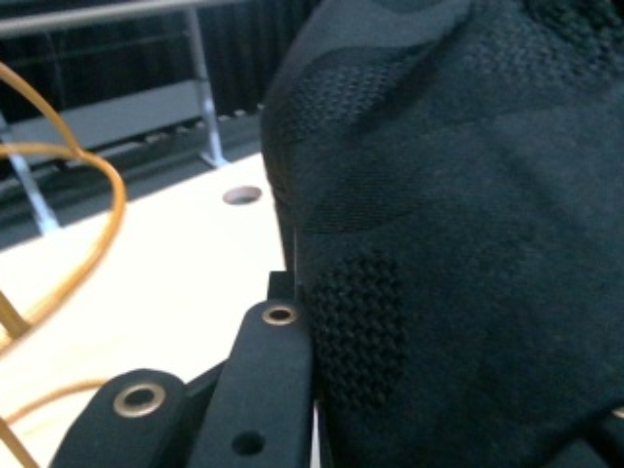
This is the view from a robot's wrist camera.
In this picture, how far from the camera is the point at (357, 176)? Looks like 7.0 centimetres.
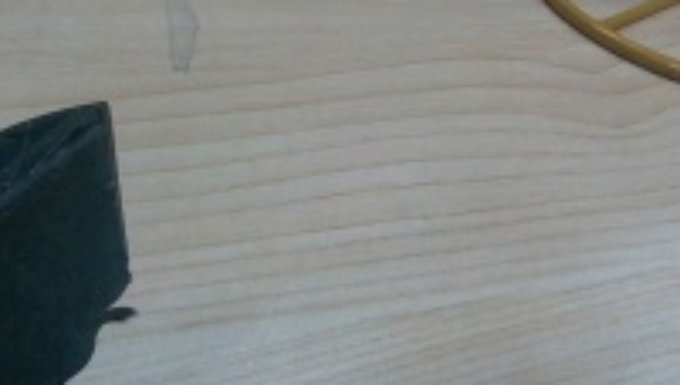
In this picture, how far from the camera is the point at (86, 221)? Looks like 8.4 centimetres.
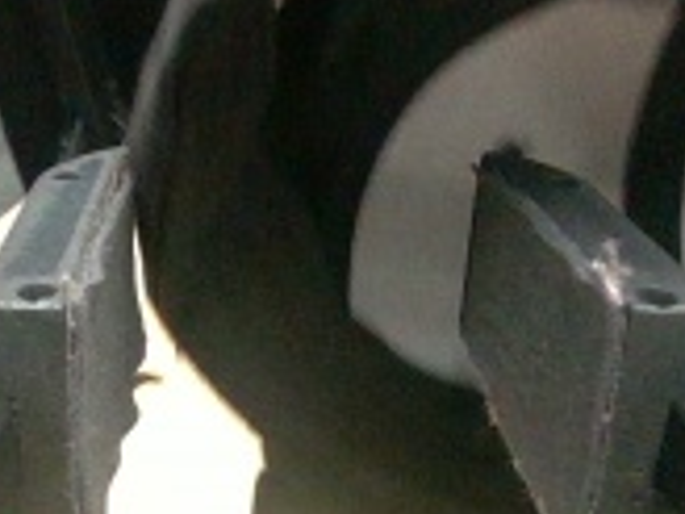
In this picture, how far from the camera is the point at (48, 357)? Looks like 7.4 centimetres.
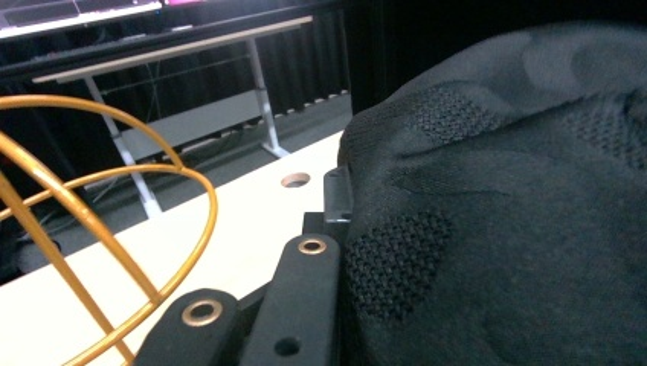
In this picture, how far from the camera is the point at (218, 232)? Looks like 45.7 centimetres.
